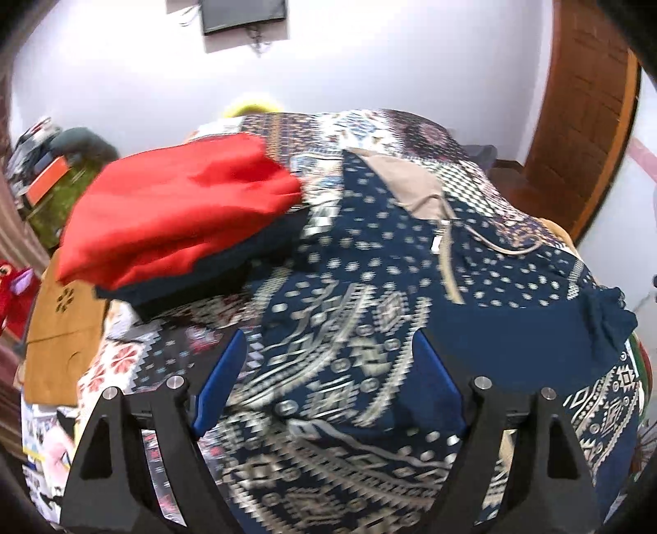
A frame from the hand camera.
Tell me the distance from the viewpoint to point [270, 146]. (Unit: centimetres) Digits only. 50
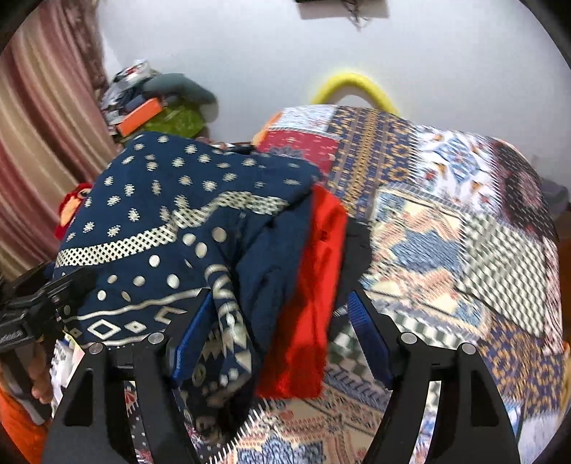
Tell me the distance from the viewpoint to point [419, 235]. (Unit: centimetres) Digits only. 25
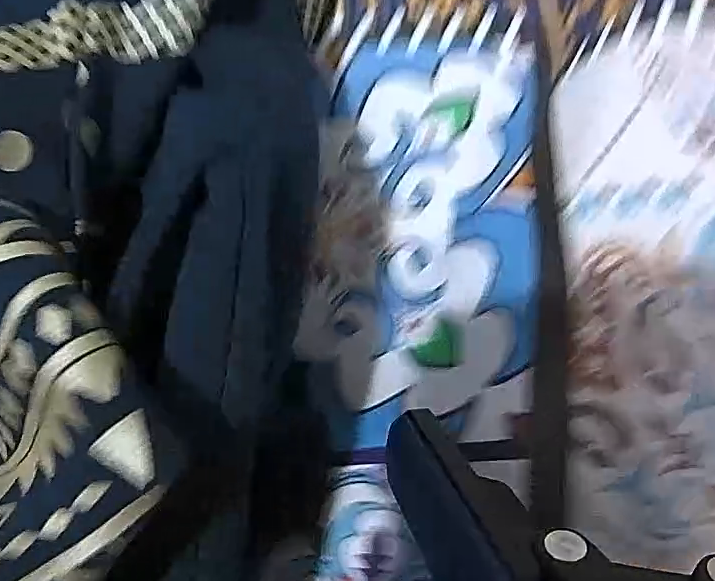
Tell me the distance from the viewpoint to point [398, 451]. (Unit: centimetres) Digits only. 11
